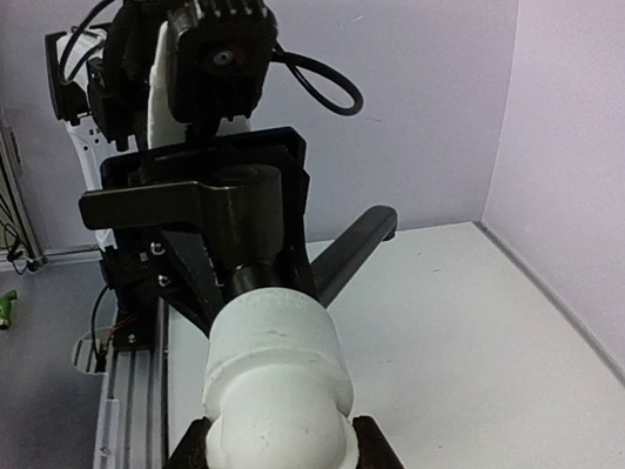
What's the range from the camera to the spot at pixel 329,13? (Unit: meters) Tell me briefly.
Answer: The camera is 0.643 m from the spot at pixel 329,13.
What's the range from the camera to the spot at pixel 295,312? (Unit: meters) Tell me briefly.
Answer: The camera is 0.100 m from the spot at pixel 295,312.
What's the range from the camera to the spot at pixel 431,403? (Unit: meters) Tell me briefly.
Answer: The camera is 0.522 m from the spot at pixel 431,403.
What's the range from the camera to the spot at pixel 5,120? (Unit: meters) Tell me briefly.
Answer: The camera is 0.578 m from the spot at pixel 5,120.
What's the range from the camera to the spot at pixel 513,283? (Unit: meters) Tell me briefly.
Answer: The camera is 0.751 m from the spot at pixel 513,283.
